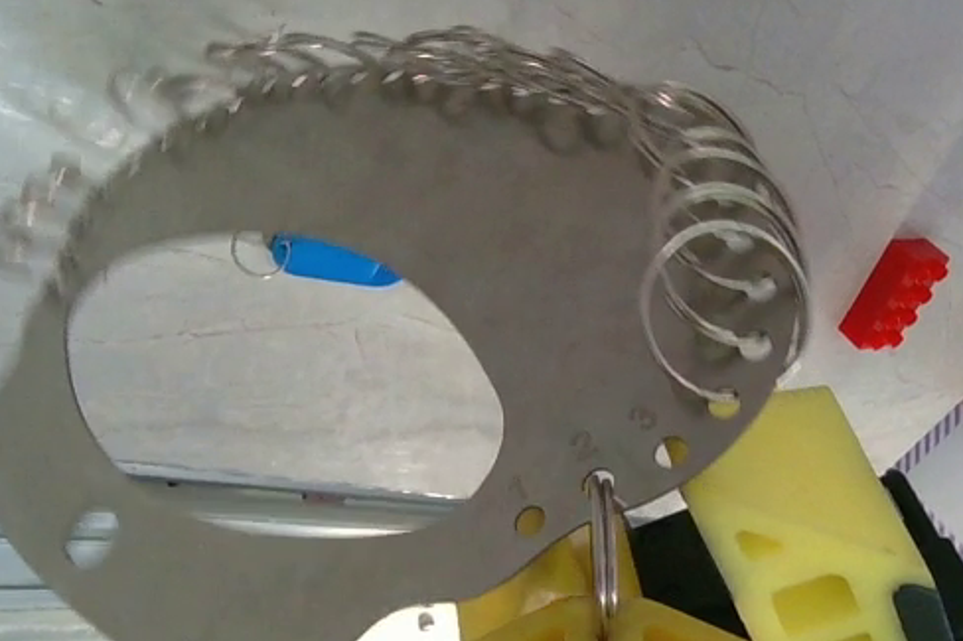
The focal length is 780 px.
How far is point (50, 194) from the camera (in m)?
0.21
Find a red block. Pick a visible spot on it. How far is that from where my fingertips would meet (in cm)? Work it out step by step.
Where the fingertips would meet: at (603, 636), depth ≈ 9.3 cm
Red block: at (912, 267), depth ≈ 41.1 cm
Ahead = object depth - fingertip depth = 41.1 - 9.3 = 31.8 cm
Right of the fingertips ≈ 16.7 cm
Down from the fingertips ≈ -7.6 cm
Total distance = √(ahead² + right² + down²) = √(31.8² + 16.7² + (-7.6)²) = 36.7 cm
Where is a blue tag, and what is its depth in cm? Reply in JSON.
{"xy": [302, 257], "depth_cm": 25.0}
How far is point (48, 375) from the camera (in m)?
0.13
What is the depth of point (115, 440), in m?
0.27
